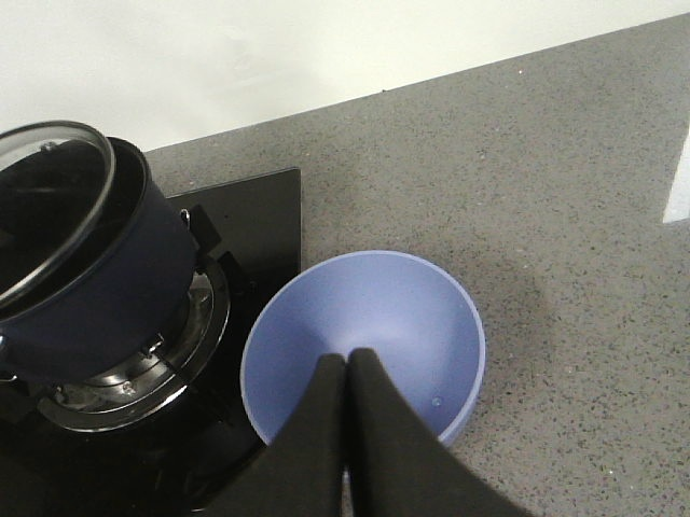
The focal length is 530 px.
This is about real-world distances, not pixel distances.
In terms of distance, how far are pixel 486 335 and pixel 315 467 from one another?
13.05 inches

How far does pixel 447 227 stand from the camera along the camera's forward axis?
0.457 metres

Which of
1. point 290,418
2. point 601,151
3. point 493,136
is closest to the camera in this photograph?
point 290,418

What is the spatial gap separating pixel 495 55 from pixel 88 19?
43.1cm

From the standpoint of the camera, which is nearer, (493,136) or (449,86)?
(493,136)

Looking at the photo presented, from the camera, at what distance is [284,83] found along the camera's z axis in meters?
0.599

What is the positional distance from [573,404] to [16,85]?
604mm

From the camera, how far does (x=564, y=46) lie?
579 millimetres

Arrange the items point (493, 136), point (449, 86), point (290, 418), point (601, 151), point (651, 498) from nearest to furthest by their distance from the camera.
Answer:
1. point (290, 418)
2. point (651, 498)
3. point (601, 151)
4. point (493, 136)
5. point (449, 86)

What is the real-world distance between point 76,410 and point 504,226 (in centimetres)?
37.1

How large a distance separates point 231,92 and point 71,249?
1.110ft

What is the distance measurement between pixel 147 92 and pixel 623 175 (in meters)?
0.487

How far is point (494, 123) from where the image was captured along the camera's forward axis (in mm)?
529

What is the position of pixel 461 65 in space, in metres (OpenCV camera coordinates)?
(0.130, -0.210, 0.612)

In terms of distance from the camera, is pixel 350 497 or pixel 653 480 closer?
pixel 350 497

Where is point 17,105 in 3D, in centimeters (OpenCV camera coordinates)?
(-35.8, -15.4, 57.5)

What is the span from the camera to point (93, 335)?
1.080ft

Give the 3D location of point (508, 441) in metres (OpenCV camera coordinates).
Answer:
(0.100, 0.122, 0.334)

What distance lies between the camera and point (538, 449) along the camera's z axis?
32.6 cm

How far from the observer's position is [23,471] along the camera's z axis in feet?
1.298

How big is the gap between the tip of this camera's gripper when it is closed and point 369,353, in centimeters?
1.1

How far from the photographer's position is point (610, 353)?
35.4 centimetres

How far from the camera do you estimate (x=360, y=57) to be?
1.929 feet

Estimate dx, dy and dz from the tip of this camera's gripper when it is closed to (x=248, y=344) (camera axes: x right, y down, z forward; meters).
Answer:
(-0.065, 0.030, 0.220)

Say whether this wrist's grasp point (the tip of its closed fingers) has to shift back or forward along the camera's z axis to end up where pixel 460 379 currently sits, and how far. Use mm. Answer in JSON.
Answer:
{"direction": "forward", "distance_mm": 203}

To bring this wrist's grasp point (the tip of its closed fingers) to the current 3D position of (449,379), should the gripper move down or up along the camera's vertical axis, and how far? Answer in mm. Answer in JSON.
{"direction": "down", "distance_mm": 54}

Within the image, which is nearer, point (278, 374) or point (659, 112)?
point (278, 374)
